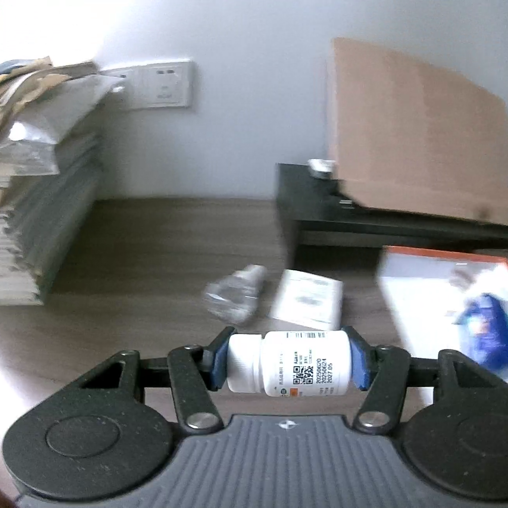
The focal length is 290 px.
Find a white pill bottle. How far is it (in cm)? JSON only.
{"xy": [290, 367], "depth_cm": 11.8}
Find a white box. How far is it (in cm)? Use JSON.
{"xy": [308, 303], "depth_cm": 29.9}
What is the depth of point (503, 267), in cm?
38.2
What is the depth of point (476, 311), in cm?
29.3
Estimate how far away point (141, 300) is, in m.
0.30
